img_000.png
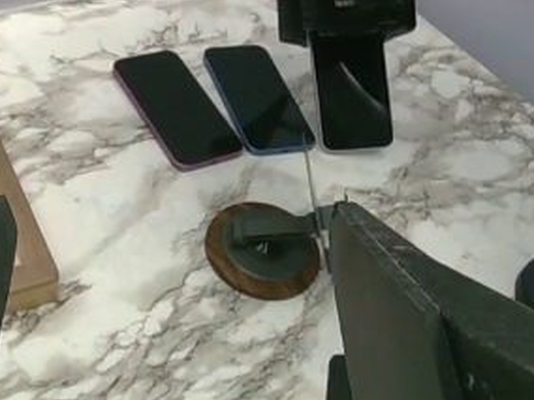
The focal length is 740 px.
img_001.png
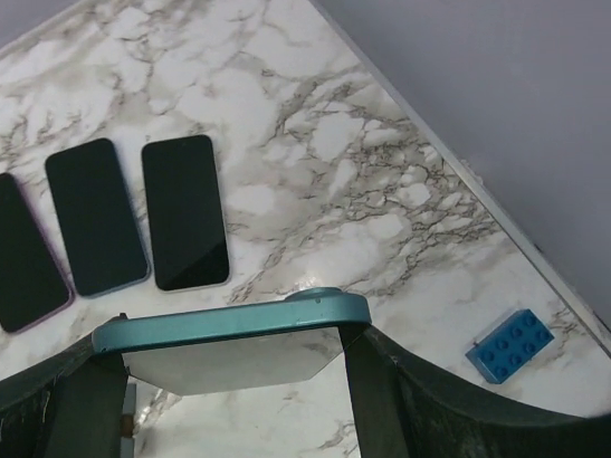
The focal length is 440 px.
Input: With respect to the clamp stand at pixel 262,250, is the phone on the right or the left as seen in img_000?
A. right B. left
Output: B
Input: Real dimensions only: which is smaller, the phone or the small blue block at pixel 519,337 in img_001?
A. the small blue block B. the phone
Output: A
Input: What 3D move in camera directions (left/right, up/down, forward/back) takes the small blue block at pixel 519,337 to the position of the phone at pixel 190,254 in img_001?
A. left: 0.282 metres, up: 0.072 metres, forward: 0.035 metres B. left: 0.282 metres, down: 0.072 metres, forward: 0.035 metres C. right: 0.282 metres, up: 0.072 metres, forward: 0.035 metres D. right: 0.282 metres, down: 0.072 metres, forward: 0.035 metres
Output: A
